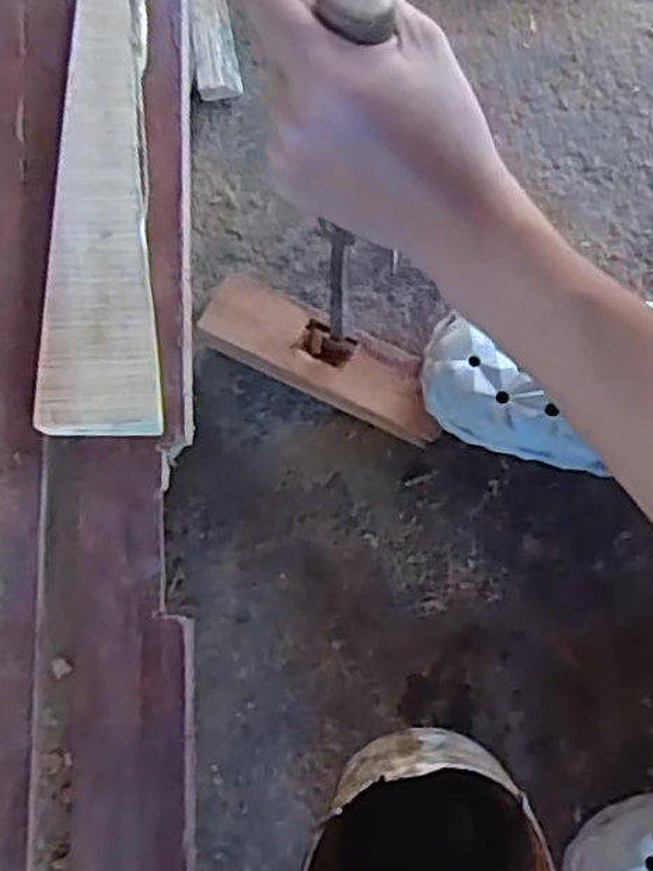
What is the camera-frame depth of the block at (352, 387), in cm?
53.3
